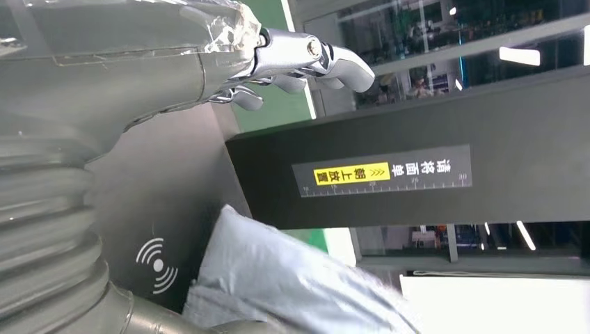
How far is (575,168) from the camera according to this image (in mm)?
279

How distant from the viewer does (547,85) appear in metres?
0.26

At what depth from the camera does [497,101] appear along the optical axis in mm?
281

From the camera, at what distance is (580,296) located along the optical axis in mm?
2311

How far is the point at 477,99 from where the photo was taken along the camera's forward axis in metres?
0.29

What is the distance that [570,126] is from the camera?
26.7 centimetres

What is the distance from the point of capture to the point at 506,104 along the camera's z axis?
27.9 cm

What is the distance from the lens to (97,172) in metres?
0.25

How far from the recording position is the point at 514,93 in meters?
0.27
